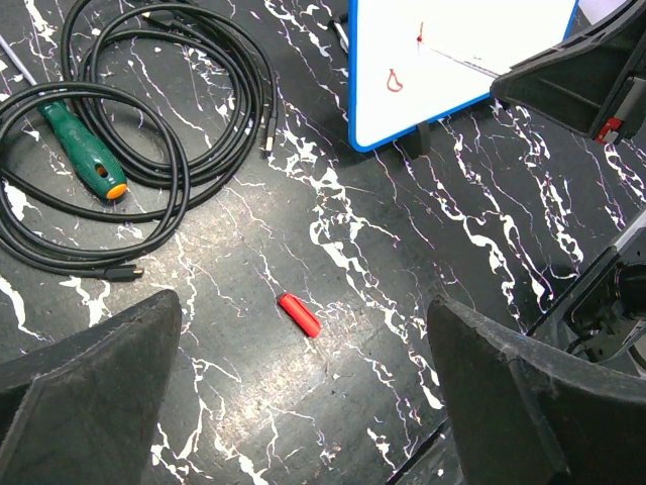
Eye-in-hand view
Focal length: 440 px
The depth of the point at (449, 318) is 127 millimeters.
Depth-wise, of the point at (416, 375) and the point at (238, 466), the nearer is the point at (238, 466).
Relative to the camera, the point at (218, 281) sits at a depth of 346 millimeters.
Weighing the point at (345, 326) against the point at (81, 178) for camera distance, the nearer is the point at (81, 178).
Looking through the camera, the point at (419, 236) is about 429 millimeters away.
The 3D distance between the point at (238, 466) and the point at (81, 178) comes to 247 millimeters.
